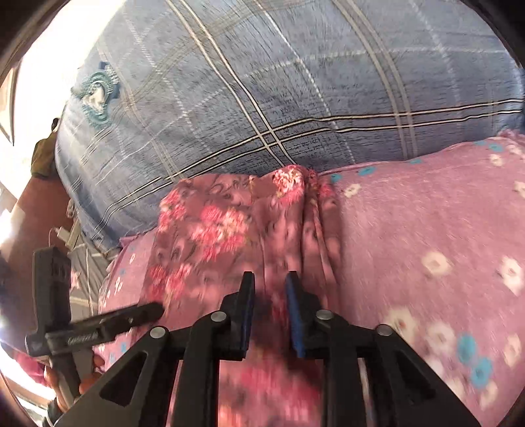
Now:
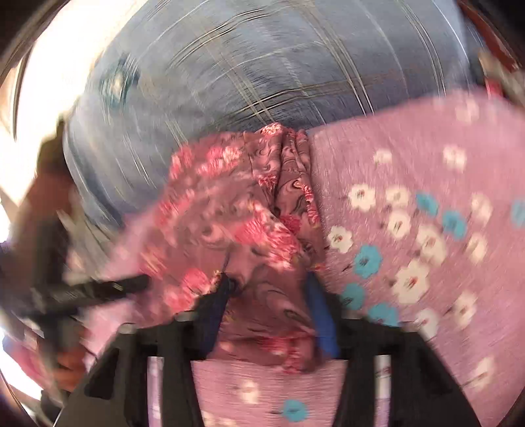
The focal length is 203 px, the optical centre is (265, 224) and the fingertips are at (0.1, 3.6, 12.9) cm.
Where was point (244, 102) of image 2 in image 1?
[250, 130]
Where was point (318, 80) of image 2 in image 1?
[354, 109]
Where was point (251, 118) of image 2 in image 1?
[259, 152]
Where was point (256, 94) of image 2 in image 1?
[267, 120]
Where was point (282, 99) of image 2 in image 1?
[302, 130]
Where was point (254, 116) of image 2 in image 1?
[263, 149]
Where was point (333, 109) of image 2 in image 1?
[369, 148]
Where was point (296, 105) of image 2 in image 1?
[320, 139]
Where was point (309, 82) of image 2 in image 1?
[341, 110]
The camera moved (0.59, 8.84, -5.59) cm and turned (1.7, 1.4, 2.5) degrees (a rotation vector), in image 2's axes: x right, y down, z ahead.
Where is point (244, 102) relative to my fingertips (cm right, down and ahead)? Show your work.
In image 1: (250, 130)
Lens distortion: too large to triangulate
Depth by eye ≈ 26.9 cm
Right of the camera ≈ -3.2 cm
Down from the camera ≈ -18.6 cm
Offset = (right, down, depth) − fingertips = (-3.2, -18.6, 26.9) − (0.1, 3.6, 12.9) = (-3.3, -22.2, 14.0) cm
Would the fingertips close on that exact spot? no
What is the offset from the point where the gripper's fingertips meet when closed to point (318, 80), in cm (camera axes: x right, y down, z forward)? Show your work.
In image 1: (354, 109)
Lens distortion: too large to triangulate
Depth by eye ≈ 22.6 cm
Right of the camera ≈ 7.5 cm
Down from the camera ≈ -20.4 cm
Offset = (right, down, depth) − fingertips = (7.5, -20.4, 22.6) − (0.1, 3.6, 12.9) = (7.4, -24.0, 9.7) cm
Would the fingertips close on that exact spot? no
